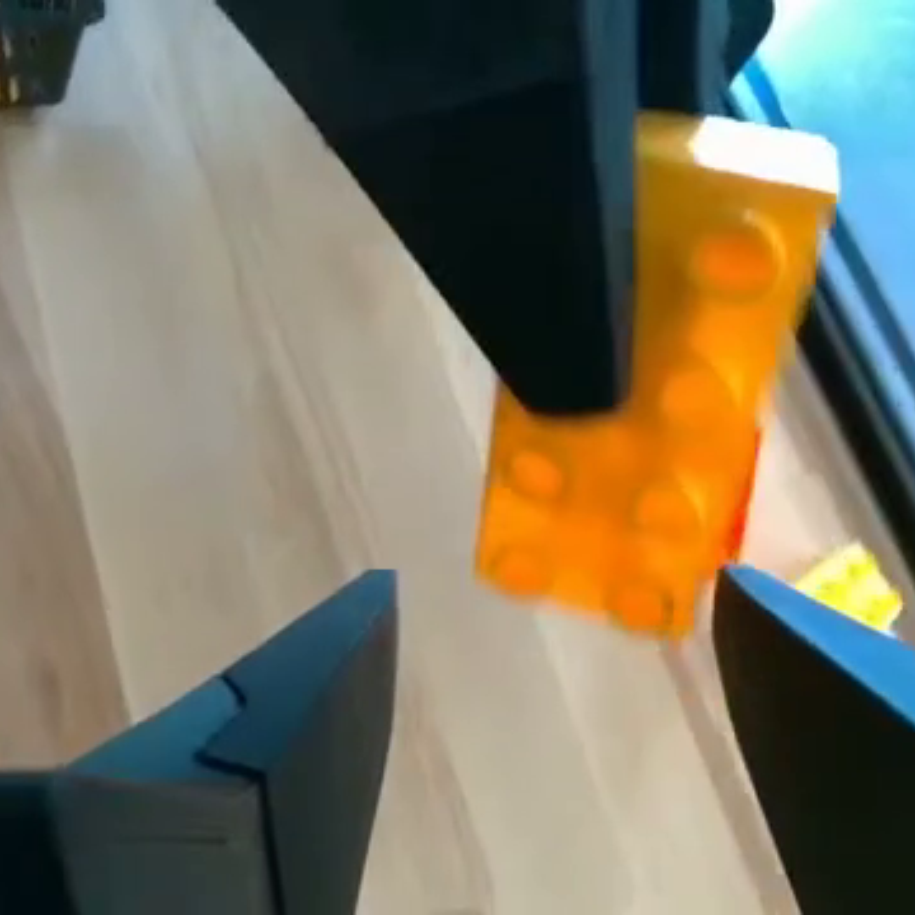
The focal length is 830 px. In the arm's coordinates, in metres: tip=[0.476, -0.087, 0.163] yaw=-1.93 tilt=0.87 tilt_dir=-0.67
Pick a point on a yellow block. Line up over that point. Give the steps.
Yellow block: at (613, 499)
Where the gripper would land: (567, 598)
Offset right in the picture ≈ -0.001 m
Offset up in the picture ≈ 0.008 m
Picture right, in the arm's axes = (cos(yaw), sin(yaw)) = (cos(-1.93), sin(-1.93)) = (-0.352, -0.936)
Picture up, in the arm's axes = (-sin(yaw), cos(yaw)) = (0.936, -0.352)
Move = offset right * picture right + offset up * picture up = -0.001 * (-0.352, -0.936) + 0.008 * (0.936, -0.352) = (0.008, -0.002) m
New position = tip + move = (0.476, -0.087) + (0.008, -0.002) = (0.484, -0.089) m
Distance to move = sqrt(0.008^2 + (-0.002)^2) = 0.008 m
Already lined up (within 0.02 m)? 0.008 < 0.02, so yes
